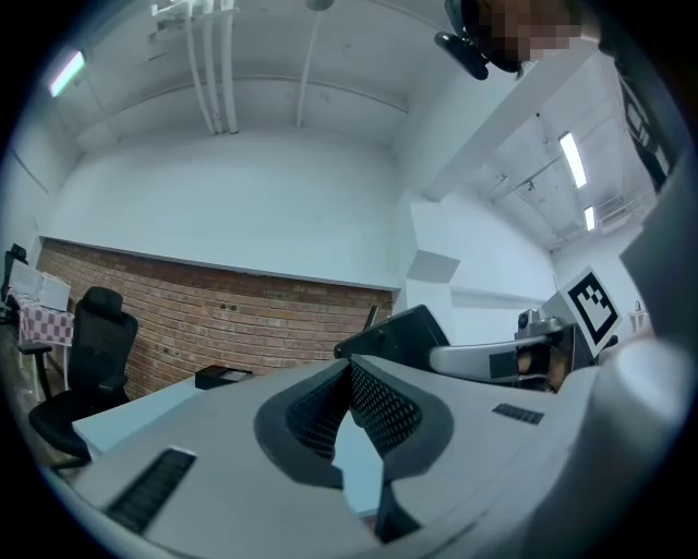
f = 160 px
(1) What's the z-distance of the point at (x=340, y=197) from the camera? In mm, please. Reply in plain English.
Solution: The picture puts the point at (x=340, y=197) at a depth of 1172 millimetres.
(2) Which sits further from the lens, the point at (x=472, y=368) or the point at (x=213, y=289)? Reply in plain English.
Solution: Of the point at (x=213, y=289) and the point at (x=472, y=368), the one with the larger depth is the point at (x=213, y=289).
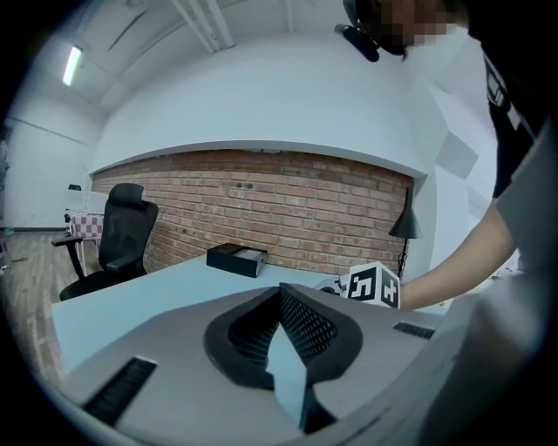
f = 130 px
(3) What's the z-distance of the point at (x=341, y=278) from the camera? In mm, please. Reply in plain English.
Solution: The picture puts the point at (x=341, y=278) at a depth of 239 millimetres.
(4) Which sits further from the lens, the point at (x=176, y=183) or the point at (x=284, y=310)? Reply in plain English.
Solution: Of the point at (x=284, y=310) and the point at (x=176, y=183), the one with the larger depth is the point at (x=176, y=183).
